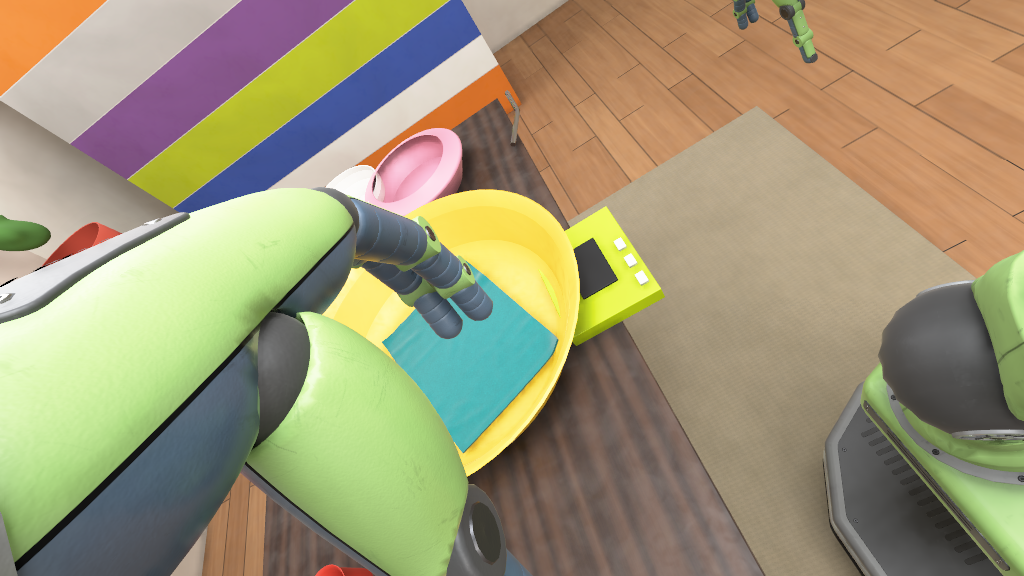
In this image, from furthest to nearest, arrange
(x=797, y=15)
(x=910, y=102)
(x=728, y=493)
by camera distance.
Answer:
(x=910, y=102) > (x=728, y=493) > (x=797, y=15)

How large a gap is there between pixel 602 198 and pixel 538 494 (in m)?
1.537

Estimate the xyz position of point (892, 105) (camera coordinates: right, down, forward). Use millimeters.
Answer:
(1353, -649, 1732)

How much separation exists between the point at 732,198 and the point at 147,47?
252.9cm

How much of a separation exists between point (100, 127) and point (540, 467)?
265.1 cm

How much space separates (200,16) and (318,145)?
28.98 inches

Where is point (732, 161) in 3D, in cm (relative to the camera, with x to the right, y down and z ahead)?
(87.0, -49.9, 192.2)

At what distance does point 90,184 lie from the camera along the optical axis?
8.898 ft

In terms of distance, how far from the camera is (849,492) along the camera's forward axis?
3.445 feet

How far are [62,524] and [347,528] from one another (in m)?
0.044

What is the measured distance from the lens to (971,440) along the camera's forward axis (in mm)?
399

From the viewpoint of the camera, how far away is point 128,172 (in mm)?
2466

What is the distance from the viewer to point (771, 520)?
129.6 cm

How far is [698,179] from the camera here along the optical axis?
77.00 inches

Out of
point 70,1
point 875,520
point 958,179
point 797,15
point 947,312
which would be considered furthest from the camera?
point 70,1

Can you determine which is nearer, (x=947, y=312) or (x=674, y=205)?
(x=947, y=312)

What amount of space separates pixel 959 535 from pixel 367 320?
1320mm

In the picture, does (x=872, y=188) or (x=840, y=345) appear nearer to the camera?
(x=840, y=345)

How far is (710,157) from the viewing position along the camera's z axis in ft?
6.503

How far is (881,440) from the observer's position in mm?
1067

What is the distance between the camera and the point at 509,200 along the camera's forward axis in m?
1.072

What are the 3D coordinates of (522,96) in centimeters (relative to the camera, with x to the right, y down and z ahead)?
(6.1, -111.8, 284.4)
